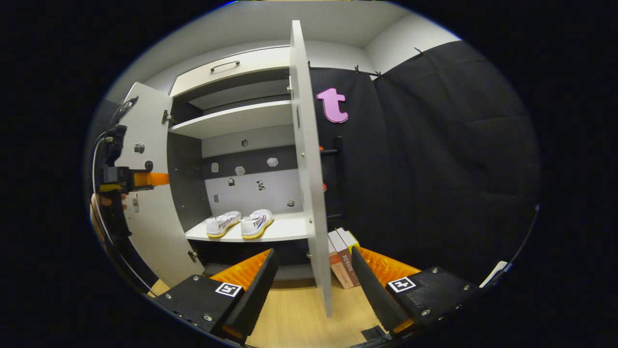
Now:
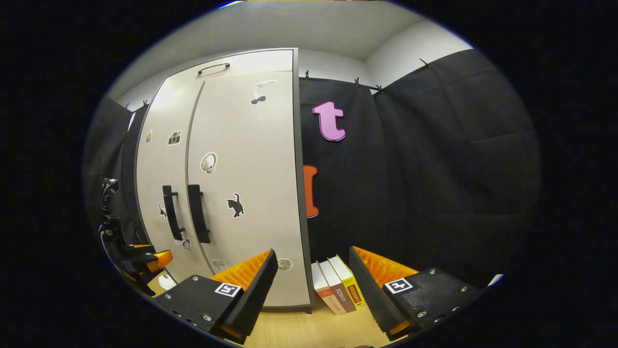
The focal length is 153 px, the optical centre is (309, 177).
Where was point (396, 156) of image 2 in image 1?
[398, 137]
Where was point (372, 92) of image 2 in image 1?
[372, 77]
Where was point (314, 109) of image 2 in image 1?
[317, 95]
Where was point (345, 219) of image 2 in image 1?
[353, 198]
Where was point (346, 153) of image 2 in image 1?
[350, 134]
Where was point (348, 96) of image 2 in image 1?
[349, 82]
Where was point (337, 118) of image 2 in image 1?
[339, 102]
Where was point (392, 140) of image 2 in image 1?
[393, 122]
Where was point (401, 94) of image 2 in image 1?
[400, 79]
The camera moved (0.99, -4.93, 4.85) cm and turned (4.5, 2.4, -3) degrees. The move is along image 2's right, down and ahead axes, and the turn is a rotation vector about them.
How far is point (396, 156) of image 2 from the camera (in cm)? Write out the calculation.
Same point in image 1: (398, 137)
Lens distortion: too large to triangulate
Estimated depth ≈ 86.5 cm
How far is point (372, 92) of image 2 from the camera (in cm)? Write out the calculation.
Same point in image 1: (372, 77)
Lens distortion: too large to triangulate
Estimated depth ≈ 103.2 cm
